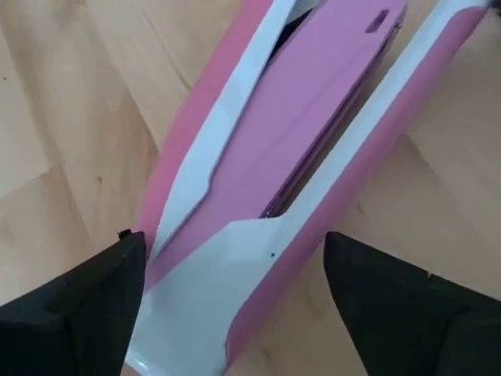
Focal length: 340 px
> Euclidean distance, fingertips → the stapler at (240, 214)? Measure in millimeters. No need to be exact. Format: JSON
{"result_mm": 13}
